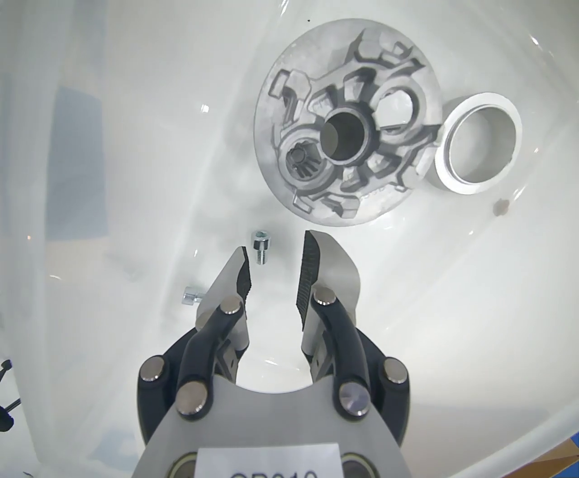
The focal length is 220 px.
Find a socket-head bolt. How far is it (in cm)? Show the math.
Location: (260, 246)
Edge pixels: (261, 230), (261, 265)
Apparent size = 265 − 230 = 35 px
Real size ≈ 2.4 cm
Distance = focal length × real size / apparent size = 220 × 2.4 / 35 = 15.1 cm
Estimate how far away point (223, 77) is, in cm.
10.5
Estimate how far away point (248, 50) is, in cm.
10.1
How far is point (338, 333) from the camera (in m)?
0.070
